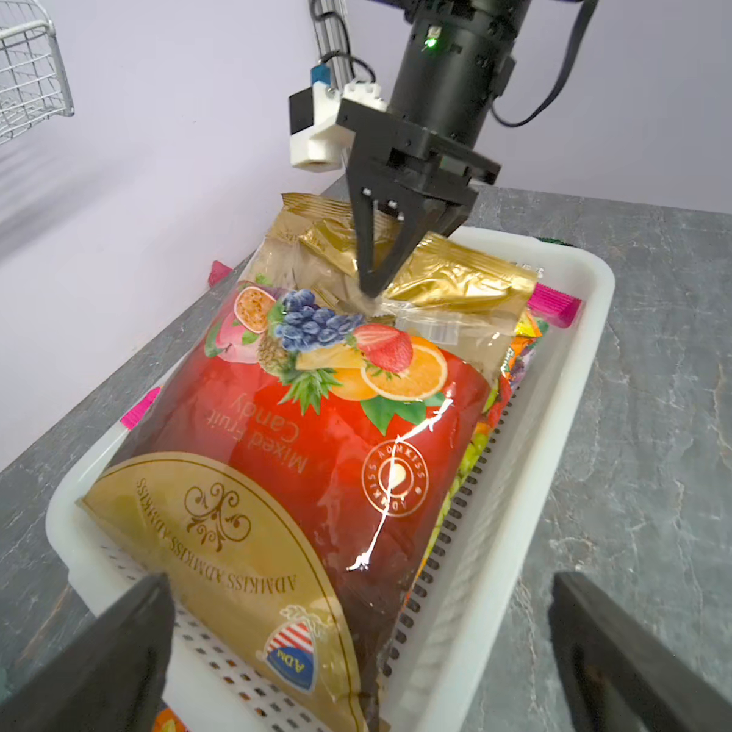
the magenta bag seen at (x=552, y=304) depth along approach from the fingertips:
22.9 cm
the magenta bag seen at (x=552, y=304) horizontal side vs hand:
right
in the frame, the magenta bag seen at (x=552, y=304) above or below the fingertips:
above
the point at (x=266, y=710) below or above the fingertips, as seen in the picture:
below
